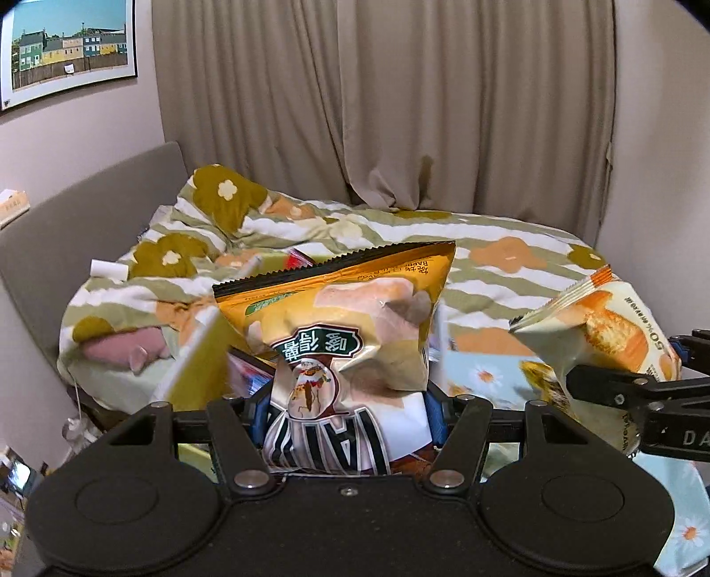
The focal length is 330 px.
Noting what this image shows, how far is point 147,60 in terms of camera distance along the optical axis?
3.364 feet

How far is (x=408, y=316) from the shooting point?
108mm

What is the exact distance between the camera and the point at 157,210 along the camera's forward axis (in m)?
1.224

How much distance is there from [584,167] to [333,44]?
120.8 centimetres

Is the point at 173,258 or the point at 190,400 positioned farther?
the point at 173,258

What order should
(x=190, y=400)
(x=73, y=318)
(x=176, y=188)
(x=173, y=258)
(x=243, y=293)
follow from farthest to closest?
(x=176, y=188) → (x=173, y=258) → (x=73, y=318) → (x=190, y=400) → (x=243, y=293)

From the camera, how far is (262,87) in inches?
46.87

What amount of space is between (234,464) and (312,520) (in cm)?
2.3

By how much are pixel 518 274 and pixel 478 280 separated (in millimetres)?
163

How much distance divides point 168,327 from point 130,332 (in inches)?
4.27

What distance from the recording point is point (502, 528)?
0.145 ft

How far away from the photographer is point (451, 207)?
138.5cm

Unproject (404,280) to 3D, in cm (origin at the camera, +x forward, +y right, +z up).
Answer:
(11.2, 1.9, 0.9)

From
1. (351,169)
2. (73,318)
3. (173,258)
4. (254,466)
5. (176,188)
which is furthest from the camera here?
(176,188)

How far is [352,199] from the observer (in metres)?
1.496

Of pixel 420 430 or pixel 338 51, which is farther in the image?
pixel 338 51

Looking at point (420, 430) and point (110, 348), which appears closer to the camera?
point (420, 430)

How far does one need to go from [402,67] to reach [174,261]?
43.90 inches

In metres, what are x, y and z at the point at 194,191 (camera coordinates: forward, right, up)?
(1.105, -0.590, 0.445)

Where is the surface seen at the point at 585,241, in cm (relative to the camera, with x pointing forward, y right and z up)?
(126.6, 113.0, 32.0)

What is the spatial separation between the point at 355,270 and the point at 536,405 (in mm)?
77

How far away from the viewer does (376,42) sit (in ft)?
3.231

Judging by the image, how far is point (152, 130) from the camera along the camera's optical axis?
124.4 cm
